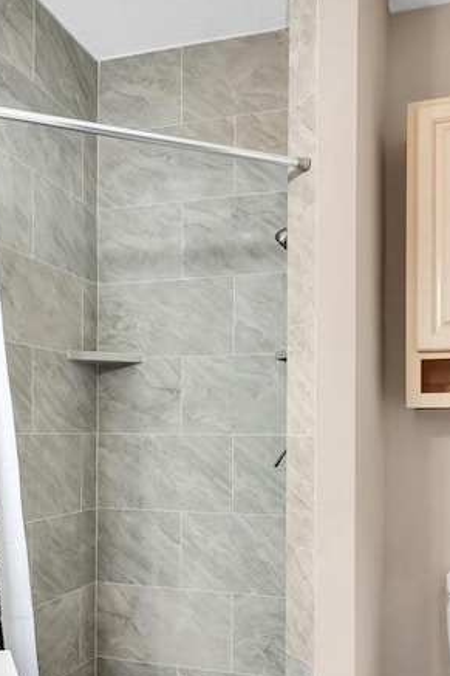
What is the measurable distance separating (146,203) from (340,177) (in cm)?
110

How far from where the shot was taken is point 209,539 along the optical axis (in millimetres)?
2404

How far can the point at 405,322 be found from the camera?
6.85ft

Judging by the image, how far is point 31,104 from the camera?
2428mm

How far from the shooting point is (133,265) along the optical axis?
8.72 feet

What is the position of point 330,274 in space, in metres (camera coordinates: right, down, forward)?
(0.27, -0.15, 1.72)

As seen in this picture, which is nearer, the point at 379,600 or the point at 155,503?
the point at 379,600

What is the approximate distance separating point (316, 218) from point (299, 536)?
807 millimetres

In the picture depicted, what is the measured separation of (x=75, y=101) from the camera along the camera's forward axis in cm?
268

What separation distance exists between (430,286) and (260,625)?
4.36ft

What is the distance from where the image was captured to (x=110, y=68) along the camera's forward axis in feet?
9.29

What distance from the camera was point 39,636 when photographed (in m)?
2.19

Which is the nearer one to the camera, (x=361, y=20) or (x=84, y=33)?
(x=361, y=20)

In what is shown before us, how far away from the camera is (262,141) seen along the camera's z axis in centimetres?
254

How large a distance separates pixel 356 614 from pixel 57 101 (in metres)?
2.03

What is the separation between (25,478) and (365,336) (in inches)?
47.2

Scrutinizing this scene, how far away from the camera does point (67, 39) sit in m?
2.65

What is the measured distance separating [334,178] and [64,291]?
1156 millimetres

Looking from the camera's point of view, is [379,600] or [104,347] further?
[104,347]

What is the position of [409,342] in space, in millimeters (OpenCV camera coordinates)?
(559, 23, 1989)

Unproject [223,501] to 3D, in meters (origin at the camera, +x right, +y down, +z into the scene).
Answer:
(0.00, 0.62, 2.41)
